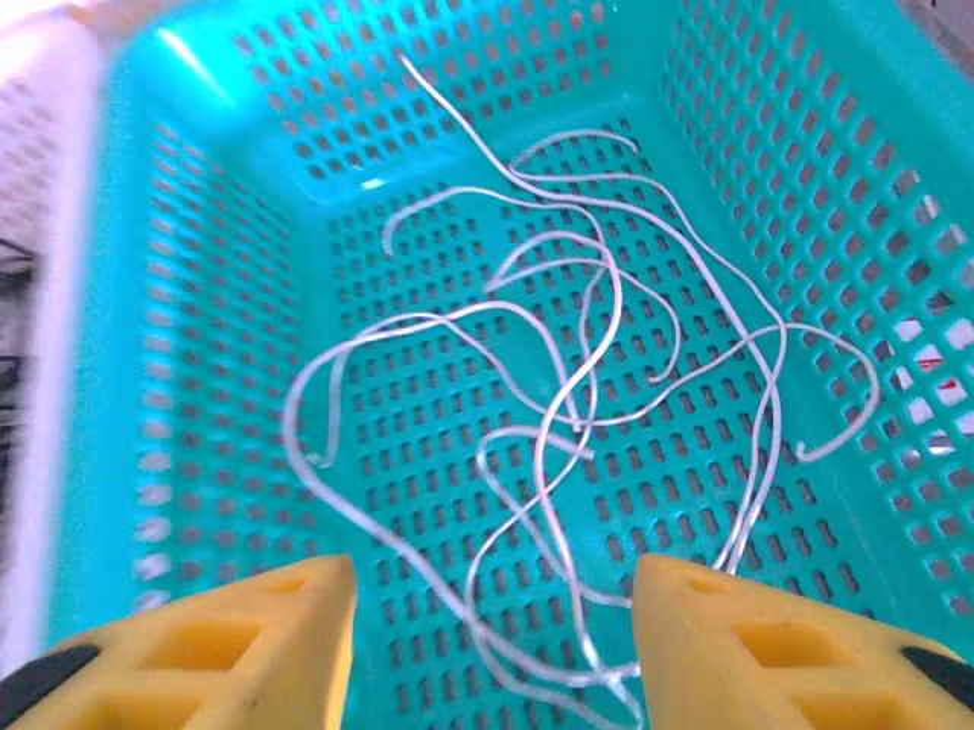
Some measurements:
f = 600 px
how far left or right do the fingers have to go to be in line with the white basket @ (52, 60)
Answer in centimetres.
20.5cm to the left, more or less.

The teal basket @ (807, 128) closer than 40cm to the fingertips? Write 1 for yes and 0 for no.
1

Please estimate how far the white basket @ (52, 60) lies ahead of the gripper tips along its pointing axis. Answer in centimetres.
Roughly 23.8cm ahead of the tips.

